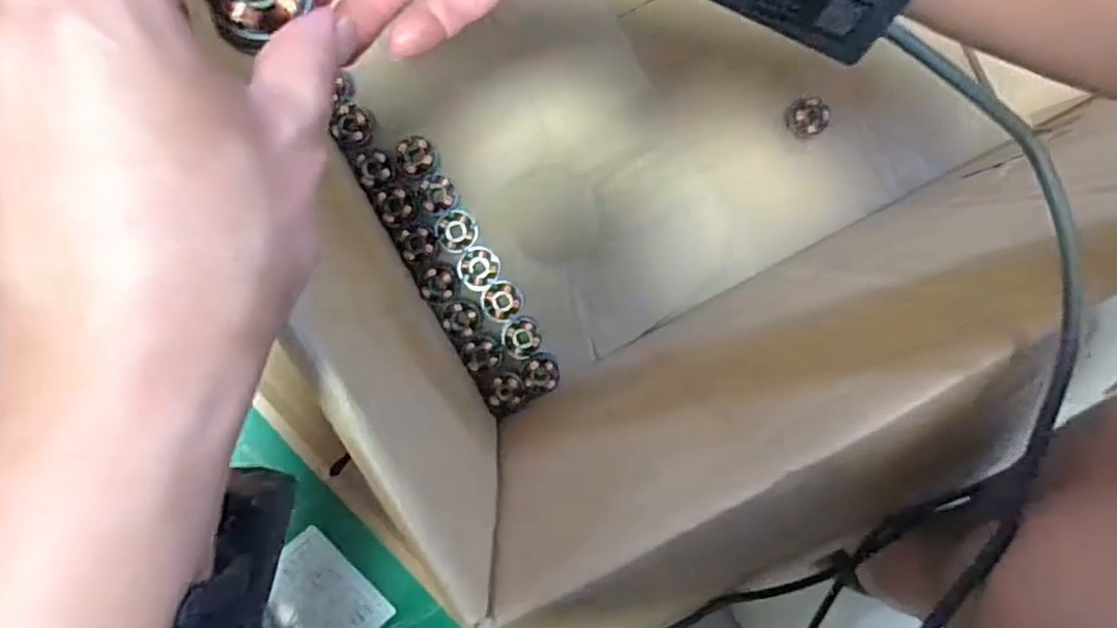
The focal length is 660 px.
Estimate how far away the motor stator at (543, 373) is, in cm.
49.2
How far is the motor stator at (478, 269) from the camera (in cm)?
49.2
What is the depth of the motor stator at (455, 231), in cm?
48.9
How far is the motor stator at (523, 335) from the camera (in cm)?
49.3
